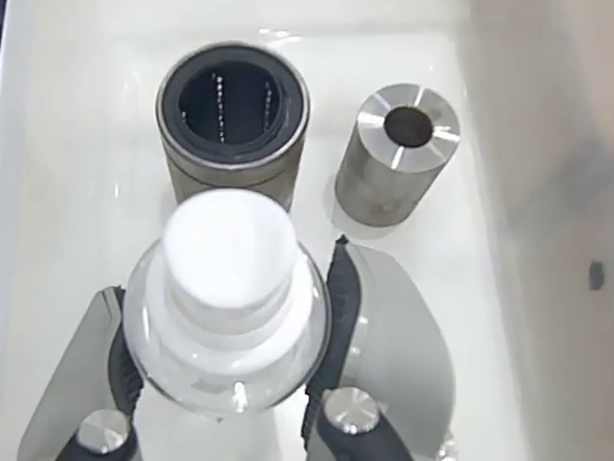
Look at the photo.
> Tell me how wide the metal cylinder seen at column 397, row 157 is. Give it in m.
Something like 0.035m.
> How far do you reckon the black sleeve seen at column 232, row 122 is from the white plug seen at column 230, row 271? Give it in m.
They're about 0.141m apart.
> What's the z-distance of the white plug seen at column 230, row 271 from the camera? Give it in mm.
Looks like 86mm.
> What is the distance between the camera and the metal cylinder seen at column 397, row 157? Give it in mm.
Approximately 197mm.
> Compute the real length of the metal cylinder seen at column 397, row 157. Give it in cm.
It's 6.1cm long.
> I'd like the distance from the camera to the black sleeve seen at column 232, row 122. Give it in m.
Looks like 0.212m.
